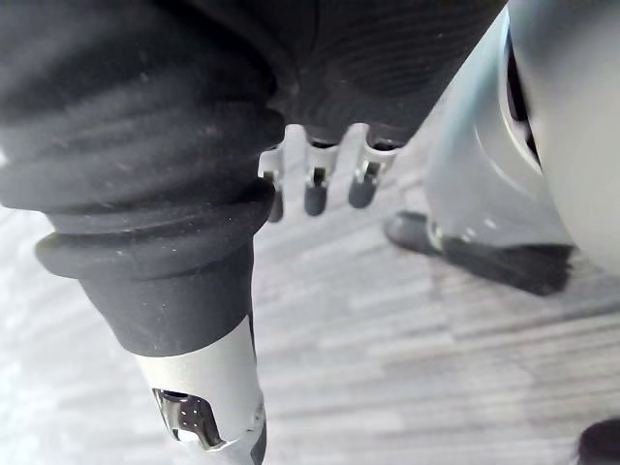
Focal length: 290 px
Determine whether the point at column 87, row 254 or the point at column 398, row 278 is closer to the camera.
The point at column 87, row 254
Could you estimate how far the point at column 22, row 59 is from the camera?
3.9 centimeters
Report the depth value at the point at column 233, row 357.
7.4 centimeters
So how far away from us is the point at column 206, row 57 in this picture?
4.5 centimeters
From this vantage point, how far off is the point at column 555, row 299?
43.9 centimeters
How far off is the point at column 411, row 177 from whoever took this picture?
51.4 centimeters
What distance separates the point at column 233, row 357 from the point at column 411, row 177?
50.8 centimeters
